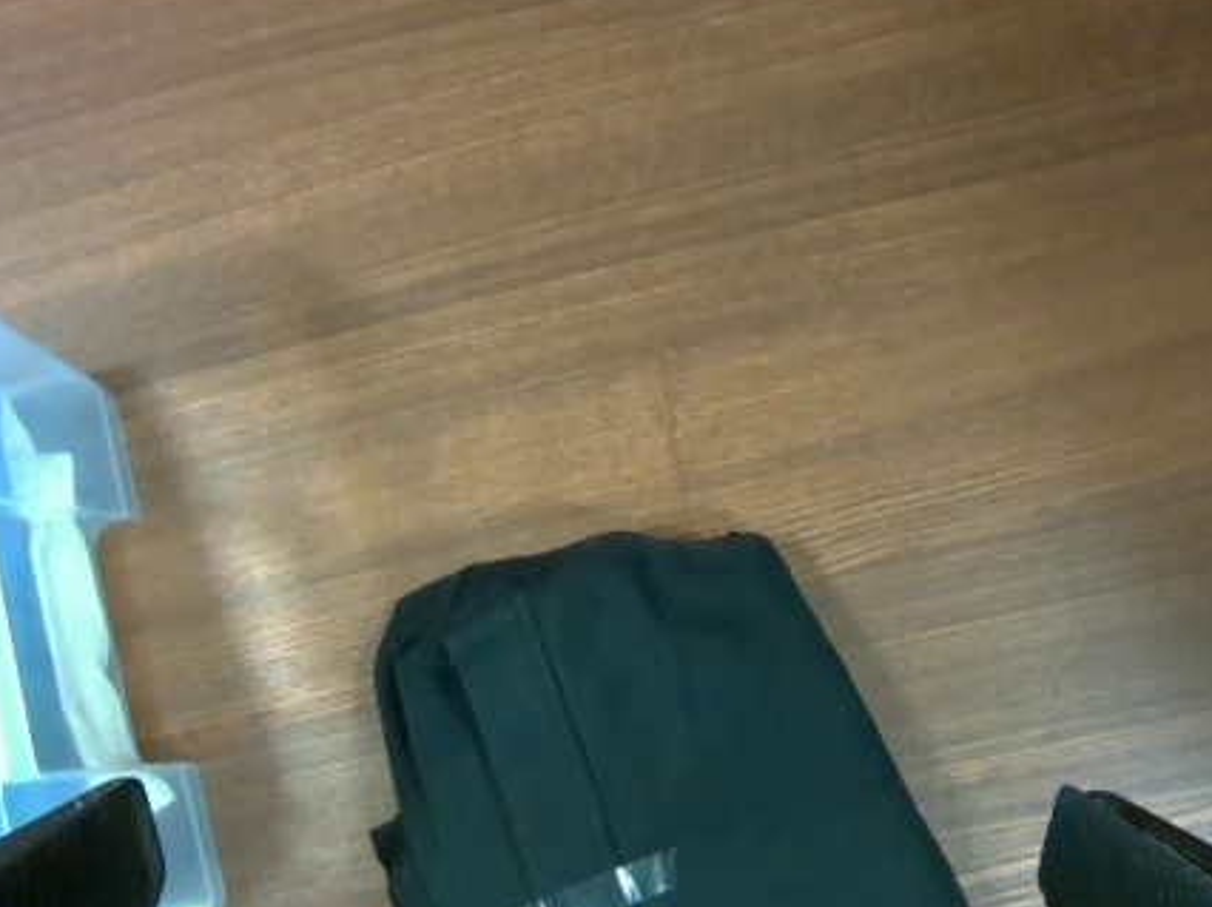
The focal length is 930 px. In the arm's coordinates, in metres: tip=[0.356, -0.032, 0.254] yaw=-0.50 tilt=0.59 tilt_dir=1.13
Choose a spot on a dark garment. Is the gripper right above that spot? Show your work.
Dark garment: pixel (627, 720)
Where the gripper would land: (649, 698)
Offset right in the image ≈ -0.007 m
Offset up in the image ≈ -0.007 m
Image right, in the arm's axes = (cos(yaw), sin(yaw)) = (cos(-0.50), sin(-0.50)) = (0.878, -0.479)
Image up, in the arm's axes = (-sin(yaw), cos(yaw)) = (0.479, 0.878)
Move = offset right × image right + offset up × image up = -0.007 × (0.878, -0.479) + (-0.007) × (0.479, 0.878) = (-0.009, -0.003) m
Target = tip + move = (0.356, -0.032) + (-0.009, -0.003) = (0.347, -0.035) m
Length of the move = √((-0.009)² + (-0.003)²) = 0.009 m
Lined up (within 0.02 m)? 0.009 < 0.02, so yes
